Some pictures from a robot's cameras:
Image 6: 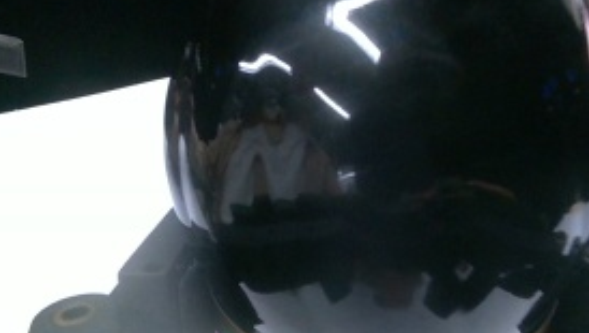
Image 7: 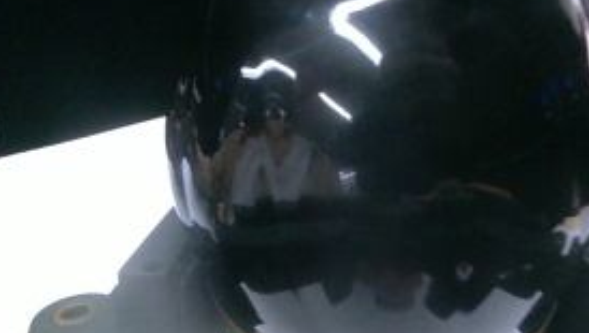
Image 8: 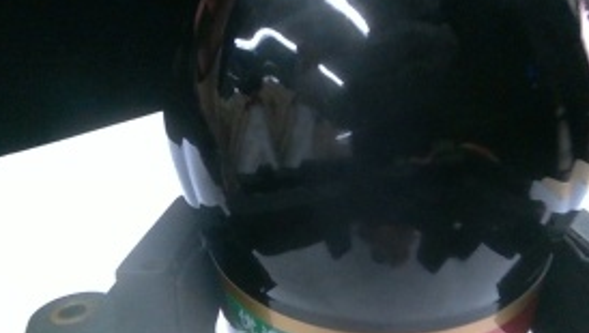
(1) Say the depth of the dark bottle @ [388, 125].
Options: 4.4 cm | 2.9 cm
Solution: 4.4 cm
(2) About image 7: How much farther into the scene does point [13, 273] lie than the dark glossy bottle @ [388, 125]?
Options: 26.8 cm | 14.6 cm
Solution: 26.8 cm
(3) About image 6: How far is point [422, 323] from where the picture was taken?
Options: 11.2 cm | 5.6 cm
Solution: 5.6 cm
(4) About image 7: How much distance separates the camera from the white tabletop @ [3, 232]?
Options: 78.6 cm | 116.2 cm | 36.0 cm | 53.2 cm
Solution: 36.0 cm
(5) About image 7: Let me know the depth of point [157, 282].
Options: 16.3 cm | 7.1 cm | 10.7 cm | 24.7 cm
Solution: 7.1 cm
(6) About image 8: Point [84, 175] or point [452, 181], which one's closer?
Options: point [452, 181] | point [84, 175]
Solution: point [452, 181]
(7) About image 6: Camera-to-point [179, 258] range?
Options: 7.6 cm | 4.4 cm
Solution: 7.6 cm
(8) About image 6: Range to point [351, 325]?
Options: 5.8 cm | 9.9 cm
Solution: 5.8 cm
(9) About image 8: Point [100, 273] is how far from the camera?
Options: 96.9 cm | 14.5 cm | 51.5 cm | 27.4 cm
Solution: 27.4 cm
